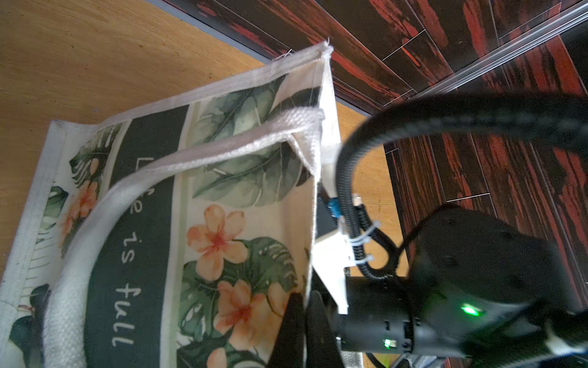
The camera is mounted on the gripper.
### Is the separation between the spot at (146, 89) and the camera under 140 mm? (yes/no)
No.

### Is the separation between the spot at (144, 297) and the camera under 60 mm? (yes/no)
No.

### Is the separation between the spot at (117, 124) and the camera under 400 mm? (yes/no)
Yes.

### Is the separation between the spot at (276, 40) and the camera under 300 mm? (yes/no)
No.

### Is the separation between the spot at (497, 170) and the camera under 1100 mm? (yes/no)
Yes.

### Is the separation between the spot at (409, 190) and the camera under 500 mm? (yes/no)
No.

